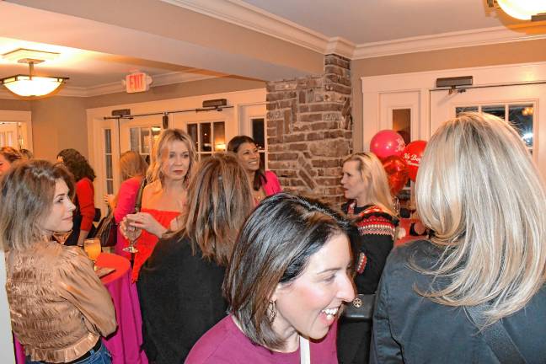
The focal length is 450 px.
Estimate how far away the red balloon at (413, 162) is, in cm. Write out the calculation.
Opposite edges: (423, 140), (410, 180)
Real size ~ 33.4 cm
Size in the image = sqrt((423 - 410)**2 + (180 - 140)**2) = 42 px
Distance from the camera = focal length * real size / size in the image = 450 * 33.4 / 42 = 357.9 cm
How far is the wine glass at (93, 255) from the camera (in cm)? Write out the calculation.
Opposite edges: (90, 238), (97, 269)
Real size ~ 17.1 cm
Size in the image = sqrt((97 - 90)**2 + (269 - 238)**2) = 32 px
Distance from the camera = focal length * real size / size in the image = 450 * 17.1 / 32 = 240.5 cm
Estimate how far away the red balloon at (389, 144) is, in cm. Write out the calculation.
Opposite edges: (369, 144), (405, 144)
Real size ~ 32.2 cm
Size in the image = 405 - 369 = 36 px
Distance from the camera = focal length * real size / size in the image = 450 * 32.2 / 36 = 402.5 cm
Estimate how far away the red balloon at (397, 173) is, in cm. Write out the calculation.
Opposite edges: (387, 157), (397, 194)
Real size ~ 32.7 cm
Size in the image = sqrt((397 - 387)**2 + (194 - 157)**2) = 38 px
Distance from the camera = focal length * real size / size in the image = 450 * 32.7 / 38 = 387.2 cm
